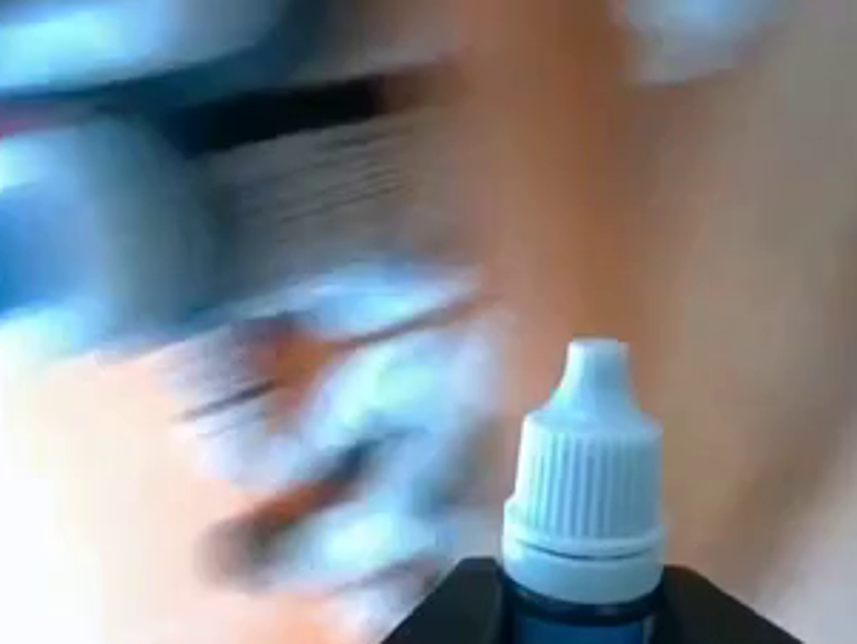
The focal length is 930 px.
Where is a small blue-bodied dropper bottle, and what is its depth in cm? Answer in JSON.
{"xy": [582, 511], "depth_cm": 9.0}
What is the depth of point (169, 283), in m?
0.145
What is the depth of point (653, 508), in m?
0.093
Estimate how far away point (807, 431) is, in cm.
16.5
